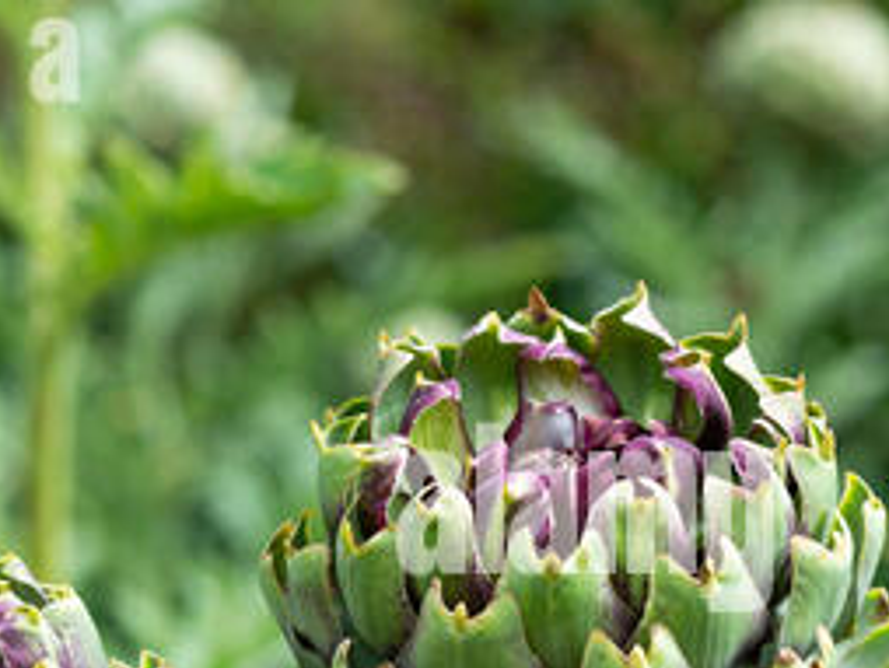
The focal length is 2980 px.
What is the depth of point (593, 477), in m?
0.475
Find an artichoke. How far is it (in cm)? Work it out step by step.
Pixel: (579, 589)
Endpoints: (271, 596), (873, 575)
Size in pixels = √((873 - 271)² + (596 - 575)²) = 602 px
Real size ≈ 9.6 cm
Distance from the camera = focal length × real size / size in pixels = 2980 × 9.6 / 602 = 47.5 cm
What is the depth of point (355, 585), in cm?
47.6
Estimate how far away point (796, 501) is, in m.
0.484
